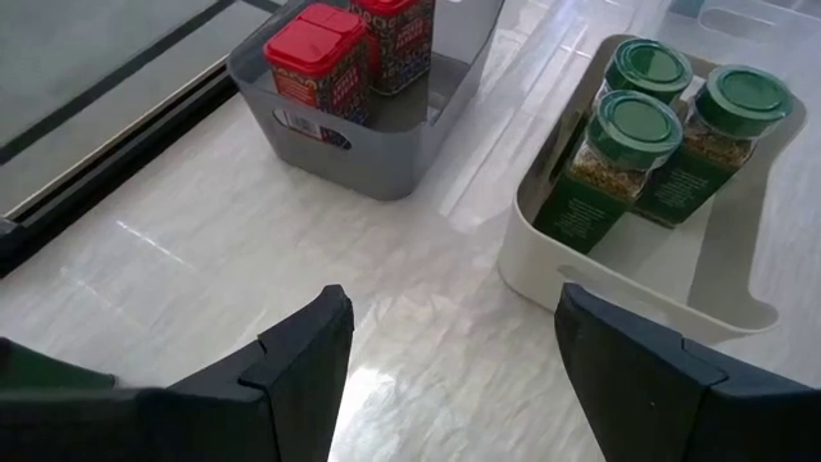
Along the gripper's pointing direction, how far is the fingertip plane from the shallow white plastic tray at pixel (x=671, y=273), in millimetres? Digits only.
166
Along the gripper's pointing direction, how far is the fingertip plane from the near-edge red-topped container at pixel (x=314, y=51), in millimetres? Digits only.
193
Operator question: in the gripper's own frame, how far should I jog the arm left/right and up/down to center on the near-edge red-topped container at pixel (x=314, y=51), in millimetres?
75 left / 76 up
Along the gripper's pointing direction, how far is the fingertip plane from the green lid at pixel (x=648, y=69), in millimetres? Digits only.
153
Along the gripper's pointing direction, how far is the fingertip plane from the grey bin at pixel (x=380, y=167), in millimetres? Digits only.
179
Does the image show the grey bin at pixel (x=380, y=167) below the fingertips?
No
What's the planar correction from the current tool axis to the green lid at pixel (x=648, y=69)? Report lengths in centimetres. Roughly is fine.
12 right / 6 up
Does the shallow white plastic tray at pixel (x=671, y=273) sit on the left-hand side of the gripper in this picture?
No
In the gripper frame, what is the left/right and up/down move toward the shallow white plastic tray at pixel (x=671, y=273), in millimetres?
169 right / 68 down
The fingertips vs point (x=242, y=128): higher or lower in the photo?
Lower
